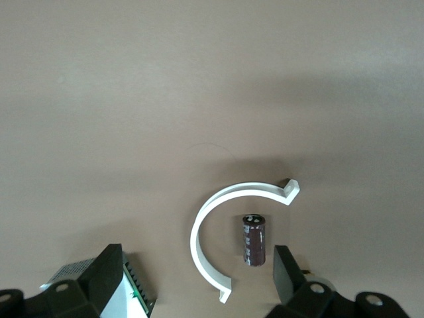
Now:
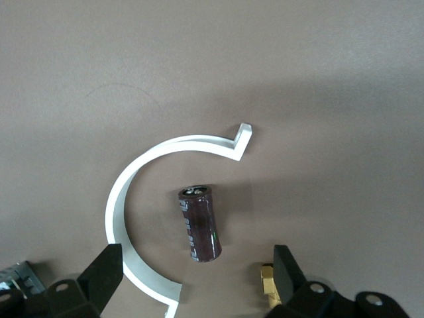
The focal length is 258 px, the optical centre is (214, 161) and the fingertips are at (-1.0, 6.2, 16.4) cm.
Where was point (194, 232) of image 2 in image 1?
[251, 247]
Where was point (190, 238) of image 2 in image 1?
[248, 250]
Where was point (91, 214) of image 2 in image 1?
[175, 226]
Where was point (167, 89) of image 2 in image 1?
[242, 149]
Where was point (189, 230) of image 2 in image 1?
[248, 245]
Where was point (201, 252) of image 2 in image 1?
[253, 260]
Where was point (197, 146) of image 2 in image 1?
[259, 192]
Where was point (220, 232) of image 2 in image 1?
[264, 247]
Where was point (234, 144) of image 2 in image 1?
[284, 192]
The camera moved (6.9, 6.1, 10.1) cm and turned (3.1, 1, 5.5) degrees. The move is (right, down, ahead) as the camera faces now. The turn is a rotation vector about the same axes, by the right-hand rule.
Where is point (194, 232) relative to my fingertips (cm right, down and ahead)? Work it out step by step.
In image 1: (251, 247)
Lens distortion: small
Without the rotation = (251, 247) rotated by (-3.1, -1, -5.5) degrees = (256, 259)
Shift in x = 256 − 194 = 62 px
Pixels from centre = 256 − 214 = 42 px
Depth = (focal length × move right − pixels from centre × move ahead) ÷ shift = (258 × 6.9 − 42 × 10.1) ÷ 62 = (1780.2 − 424.2) ÷ 62 = 1356 ÷ 62 = 21.9 cm
Right of the camera = (x − centre x) × depth ÷ focal length = (194 − 214) × 21.9 ÷ 258 = -1.7 cm
Down from the camera = (y − centre y) × depth ÷ focal length = (232 − 161) × 21.9 ÷ 258 = 6.0 cm
Offset = (right, down, depth) − fingertips = (-1.7, 6.0, 21.9) − (-1.0, 6.2, 16.4) = (-0.7, -0.2, 5.5) cm
Is that point where the fingertips would close? no
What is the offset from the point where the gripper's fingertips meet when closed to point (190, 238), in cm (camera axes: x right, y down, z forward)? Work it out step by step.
In image 1: (248, 250)
Lens distortion: small
Without the rotation = (248, 250) rotated by (-3.1, -1, -5.5) degrees = (253, 262)
Shift in x = 253 − 190 = 63 px
Pixels from centre = 253 − 214 = 39 px
Depth = (focal length × move right − pixels from centre × move ahead) ÷ shift = (258 × 6.9 − 39 × 10.1) ÷ 63 = (1780.2 − 393.9) ÷ 63 = 1386.3 ÷ 63 = 22.0 cm
Right of the camera = (x − centre x) × depth ÷ focal length = (190 − 214) × 22.0 ÷ 258 = -2.0 cm
Down from the camera = (y − centre y) × depth ÷ focal length = (238 − 161) × 22.0 ÷ 258 = 6.6 cm
Offset = (right, down, depth) − fingertips = (-2.0, 6.6, 22.0) − (-1.0, 6.2, 16.4) = (-1.0, 0.4, 5.6) cm
Is that point where the fingertips would close? no
